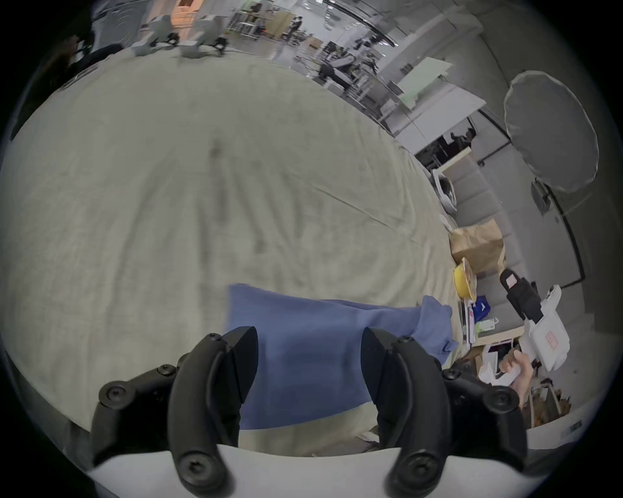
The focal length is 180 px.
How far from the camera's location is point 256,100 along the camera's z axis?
28.4cm

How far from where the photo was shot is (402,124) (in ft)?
8.958

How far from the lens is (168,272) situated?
11.9cm

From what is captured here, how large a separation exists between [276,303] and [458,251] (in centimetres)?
78.2

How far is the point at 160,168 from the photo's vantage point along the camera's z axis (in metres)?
0.139

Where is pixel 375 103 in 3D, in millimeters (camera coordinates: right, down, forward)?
(1617, -3686, 3493)

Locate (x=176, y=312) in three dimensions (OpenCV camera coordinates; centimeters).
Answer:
(-10.4, 4.8, 11.3)

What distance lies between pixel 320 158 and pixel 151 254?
29.8cm

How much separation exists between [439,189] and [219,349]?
1.169 meters

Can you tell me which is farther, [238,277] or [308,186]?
[308,186]

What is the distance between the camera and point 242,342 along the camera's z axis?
90 mm

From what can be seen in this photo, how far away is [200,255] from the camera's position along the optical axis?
0.460 feet

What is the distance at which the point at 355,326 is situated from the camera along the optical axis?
0.641 ft

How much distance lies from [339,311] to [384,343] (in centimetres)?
11.2

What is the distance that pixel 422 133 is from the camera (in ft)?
7.281

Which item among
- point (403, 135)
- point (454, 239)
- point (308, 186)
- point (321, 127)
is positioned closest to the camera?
point (308, 186)

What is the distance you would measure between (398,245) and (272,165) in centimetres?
28.3

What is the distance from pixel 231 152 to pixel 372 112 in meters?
4.461

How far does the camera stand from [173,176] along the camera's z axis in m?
0.145

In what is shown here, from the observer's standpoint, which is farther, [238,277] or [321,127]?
[321,127]

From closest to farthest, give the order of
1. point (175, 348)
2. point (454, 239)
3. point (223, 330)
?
point (175, 348) → point (223, 330) → point (454, 239)

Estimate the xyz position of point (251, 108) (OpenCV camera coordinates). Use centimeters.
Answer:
(-11.0, -26.1, 26.3)

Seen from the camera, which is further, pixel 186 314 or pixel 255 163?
pixel 255 163
